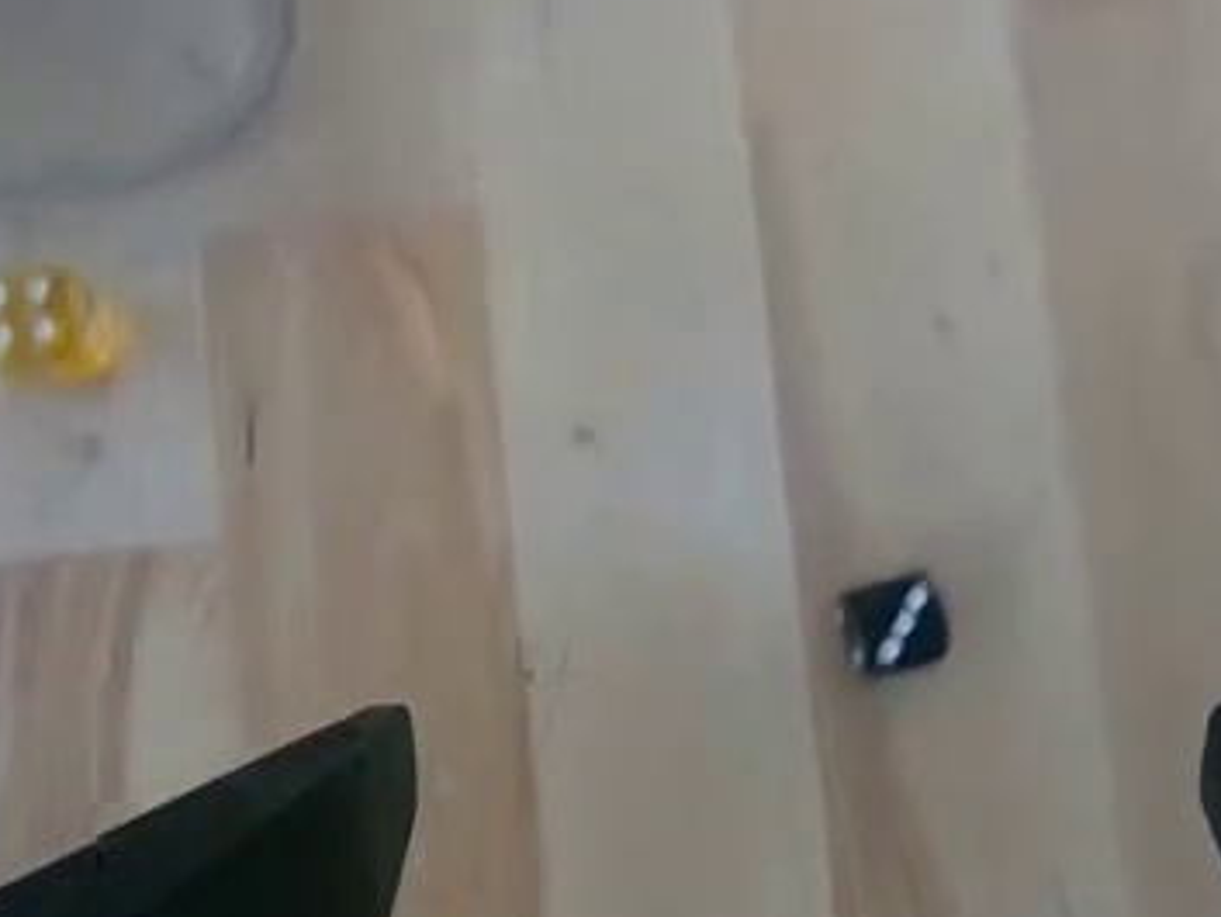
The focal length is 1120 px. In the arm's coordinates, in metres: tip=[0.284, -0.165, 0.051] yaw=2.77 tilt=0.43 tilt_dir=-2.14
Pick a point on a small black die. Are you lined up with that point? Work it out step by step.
Small black die: at (894, 624)
Where the gripper would land: (745, 704)
Error right in the picture ≈ 0.020 m
Error up in the picture ≈ 0.012 m
Picture right, in the arm's axes = (cos(yaw), sin(yaw)) = (cos(2.77), sin(2.77)) = (-0.932, 0.363)
Picture up, in the arm's axes = (-sin(yaw), cos(yaw)) = (-0.363, -0.932)
Move = error right · picture right + error up · picture up = 0.020 · (-0.932, 0.363) + 0.012 · (-0.363, -0.932) = (-0.023, -0.004) m
New position = tip + move = (0.284, -0.165) + (-0.023, -0.004) = (0.261, -0.169) m
Distance to move = √((-0.023)² + (-0.004)²) = 0.023 m
Lined up (within 0.02 m)? 0.023 ≥ 0.02, so no
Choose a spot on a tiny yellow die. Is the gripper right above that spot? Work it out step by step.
Tiny yellow die: at (50, 327)
Where the gripper would land: (745, 704)
Error right in the picture ≈ -0.104 m
Error up in the picture ≈ 0.056 m
Picture right, in the arm's axes = (cos(yaw), sin(yaw)) = (cos(2.77), sin(2.77)) = (-0.932, 0.363)
Picture up, in the arm's axes = (-sin(yaw), cos(yaw)) = (-0.363, -0.932)
Move = error right · picture right + error up · picture up = -0.104 · (-0.932, 0.363) + 0.056 · (-0.363, -0.932) = (0.077, -0.090) m
New position = tip + move = (0.284, -0.165) + (0.077, -0.090) = (0.361, -0.255) m
Distance to move = √(0.077² + (-0.090)²) = 0.118 m
Lined up (within 0.02 m)? 0.118 ≥ 0.02, so no
